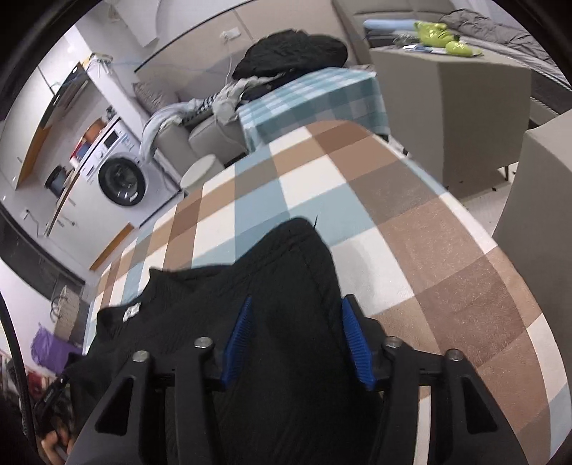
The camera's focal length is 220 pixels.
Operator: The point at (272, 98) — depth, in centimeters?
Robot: around 92.9 centimeters
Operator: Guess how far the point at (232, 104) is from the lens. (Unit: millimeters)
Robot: around 1127 millimeters
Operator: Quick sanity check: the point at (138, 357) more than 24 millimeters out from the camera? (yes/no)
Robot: yes
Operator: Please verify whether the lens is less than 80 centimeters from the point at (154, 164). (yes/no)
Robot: no
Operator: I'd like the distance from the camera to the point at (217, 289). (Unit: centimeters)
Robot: around 18.4 centimeters
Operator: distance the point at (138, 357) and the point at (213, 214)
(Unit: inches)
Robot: around 9.1 inches
